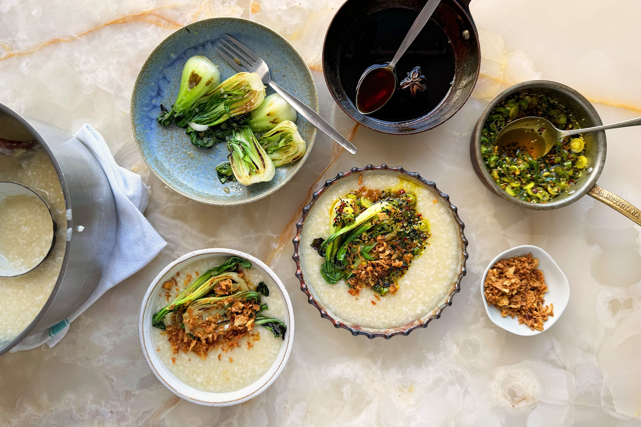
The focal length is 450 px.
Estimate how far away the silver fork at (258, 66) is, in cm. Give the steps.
Endpoints: (217, 44), (357, 149)
True span ≈ 20.0 cm
Span in the image = √((357 − 217)² + (149 − 44)²) = 175 px
Distance from the camera = focal length × true span / span in the image = 450 × 20.0 / 175 = 51.4 cm
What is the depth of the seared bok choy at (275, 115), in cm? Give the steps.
Endpoints: (248, 124), (293, 108)
True span ≈ 5.6 cm
Span in the image = √((293 − 248)² + (124 − 108)²) = 48 px
Distance from the camera = focal length × true span / span in the image = 450 × 5.6 / 48 = 52.5 cm
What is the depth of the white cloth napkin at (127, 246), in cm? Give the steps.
Endpoints: (90, 125), (23, 350)
True span ≈ 27.5 cm
Span in the image = √((90 − 23)² + (350 − 125)²) = 235 px
Distance from the camera = focal length × true span / span in the image = 450 × 27.5 / 235 = 52.7 cm
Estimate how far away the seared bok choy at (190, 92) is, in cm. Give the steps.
Endpoints: (157, 119), (212, 63)
True span ≈ 9.0 cm
Span in the image = √((212 − 157)² + (119 − 63)²) = 78 px
Distance from the camera = focal length × true span / span in the image = 450 × 9.0 / 78 = 51.9 cm
